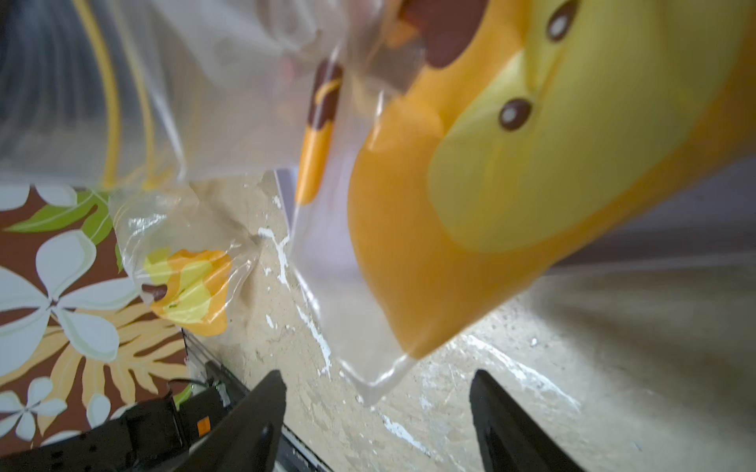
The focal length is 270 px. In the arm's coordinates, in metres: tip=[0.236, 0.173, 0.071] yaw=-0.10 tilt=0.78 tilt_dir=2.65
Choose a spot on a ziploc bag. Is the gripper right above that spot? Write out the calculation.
Ziploc bag: pixel (190, 253)
Where the gripper would land: (458, 319)
Gap right in the image ≈ -0.274 m
Gap up in the image ≈ -0.005 m, ignoring height (the point only appears above the landing spot because of the viewpoint)
Image right, in the arm's axes = (cos(yaw), sin(yaw)) = (cos(-0.10), sin(-0.10)) = (0.995, -0.100)
Image up, in the arm's axes = (-sin(yaw), cos(yaw)) = (0.100, 0.995)
Move = gap right × image right + gap up × image up = -0.274 × (0.995, -0.100) + (-0.005) × (0.100, 0.995) = (-0.273, 0.022) m
Goal = tip + move = (0.236, 0.173) + (-0.273, 0.022) = (-0.037, 0.195) m
Length of the move = √((-0.273)² + 0.022²) = 0.274 m
Lined up (within 0.02 m)? 0.274 ≥ 0.02, so no
